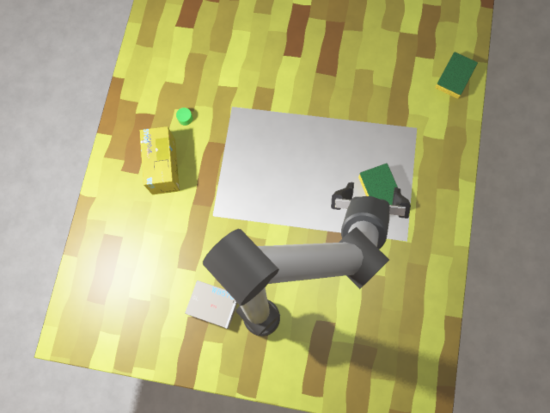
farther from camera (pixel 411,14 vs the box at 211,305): Pixel 411,14
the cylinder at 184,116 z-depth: 130 cm
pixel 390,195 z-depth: 123 cm
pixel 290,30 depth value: 137 cm
